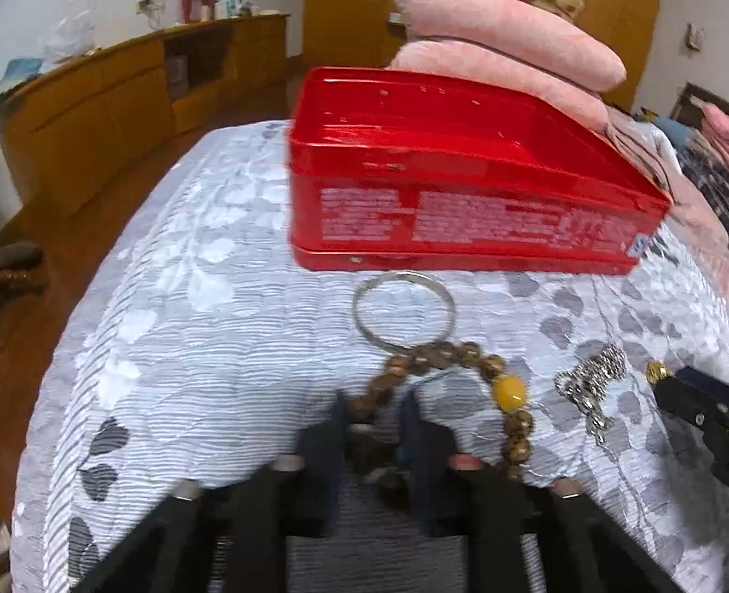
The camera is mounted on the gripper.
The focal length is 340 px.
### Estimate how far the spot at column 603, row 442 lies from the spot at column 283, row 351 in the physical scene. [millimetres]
149 millimetres

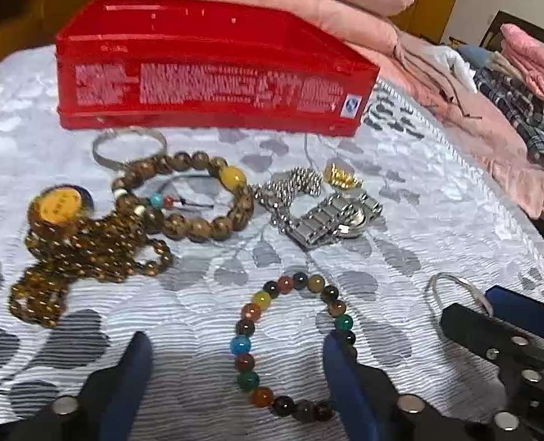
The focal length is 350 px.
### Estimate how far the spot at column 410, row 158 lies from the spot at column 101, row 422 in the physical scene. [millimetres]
308 millimetres

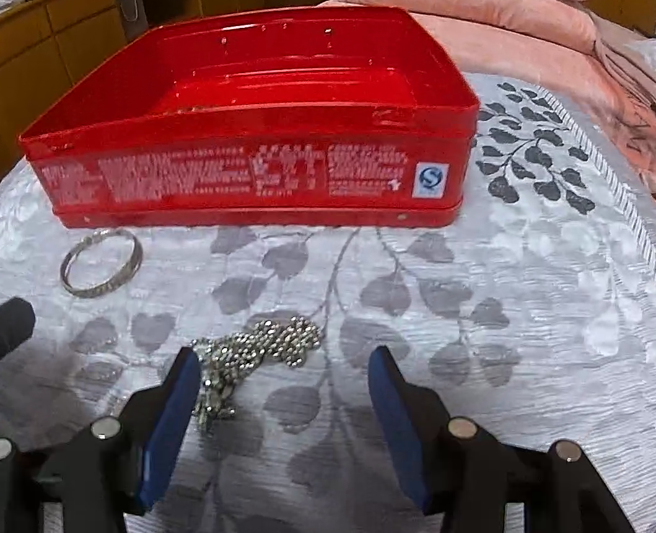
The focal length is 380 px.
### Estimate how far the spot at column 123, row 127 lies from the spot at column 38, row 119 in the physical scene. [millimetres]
85 millimetres

